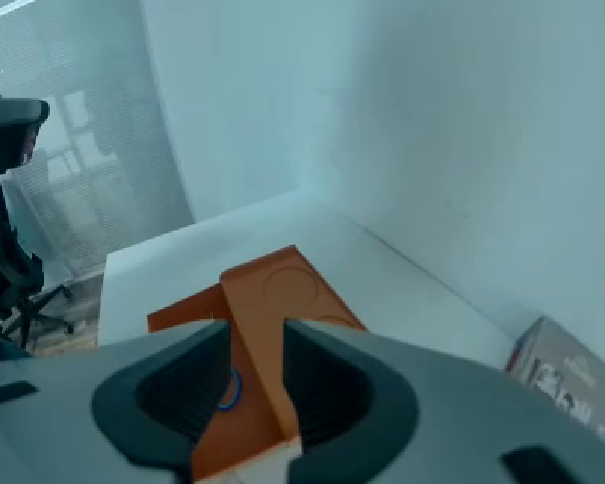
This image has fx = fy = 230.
1. Of the two, the spot at <135, 82> and the spot at <99, 170>, which one is farther back? Answer in a sentence.
Between the spot at <135, 82> and the spot at <99, 170>, the object deeper in the scene is the spot at <99, 170>.
2. Looking at this photo, what's the depth of the spot at <412, 283> in inches? Answer in a sentence.
Along the camera's viewing axis, the spot at <412, 283> is 16.6 inches out.
3. Where in the image can you see any container?
<280, 292>
